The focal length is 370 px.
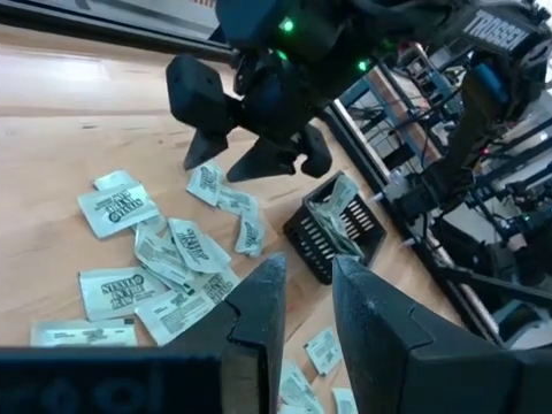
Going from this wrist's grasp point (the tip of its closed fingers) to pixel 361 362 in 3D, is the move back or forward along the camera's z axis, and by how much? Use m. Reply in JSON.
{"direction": "back", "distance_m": 0.023}

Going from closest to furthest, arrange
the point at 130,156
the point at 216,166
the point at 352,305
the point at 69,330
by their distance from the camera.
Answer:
the point at 352,305 → the point at 69,330 → the point at 130,156 → the point at 216,166

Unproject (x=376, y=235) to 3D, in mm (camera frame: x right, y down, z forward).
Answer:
(144, 40, 530)

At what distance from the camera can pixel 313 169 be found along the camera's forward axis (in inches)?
15.60

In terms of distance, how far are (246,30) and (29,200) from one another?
0.186m

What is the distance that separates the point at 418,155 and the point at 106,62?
4.552ft

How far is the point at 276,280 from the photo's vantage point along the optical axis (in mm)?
90

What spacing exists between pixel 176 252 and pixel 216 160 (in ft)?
0.496

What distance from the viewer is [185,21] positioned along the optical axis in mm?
2580

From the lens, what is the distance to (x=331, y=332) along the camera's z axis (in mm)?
407

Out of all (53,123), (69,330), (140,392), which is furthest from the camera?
(53,123)

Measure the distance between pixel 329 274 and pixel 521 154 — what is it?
140.7 centimetres

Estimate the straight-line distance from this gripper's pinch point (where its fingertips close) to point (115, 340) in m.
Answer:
0.189

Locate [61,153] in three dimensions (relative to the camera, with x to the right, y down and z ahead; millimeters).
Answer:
(-168, -42, 291)

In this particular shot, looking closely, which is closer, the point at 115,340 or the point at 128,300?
the point at 115,340

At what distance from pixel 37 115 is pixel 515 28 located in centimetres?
43.6

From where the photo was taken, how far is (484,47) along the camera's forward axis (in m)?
0.365

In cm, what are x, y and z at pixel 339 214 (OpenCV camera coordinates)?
(9.0, 1.1, 52.3)

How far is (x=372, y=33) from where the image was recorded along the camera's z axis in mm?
271

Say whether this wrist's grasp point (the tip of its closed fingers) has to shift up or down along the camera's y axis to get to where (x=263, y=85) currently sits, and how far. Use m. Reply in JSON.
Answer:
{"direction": "up", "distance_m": 0.126}

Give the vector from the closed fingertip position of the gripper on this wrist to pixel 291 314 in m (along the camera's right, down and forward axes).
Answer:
(0.005, 0.089, 0.268)

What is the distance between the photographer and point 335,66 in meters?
0.295

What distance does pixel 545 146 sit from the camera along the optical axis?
1383mm

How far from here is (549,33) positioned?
1.224 feet

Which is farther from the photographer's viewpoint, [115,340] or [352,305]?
[115,340]

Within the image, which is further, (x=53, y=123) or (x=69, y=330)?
(x=53, y=123)

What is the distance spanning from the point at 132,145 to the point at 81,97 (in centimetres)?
6.1
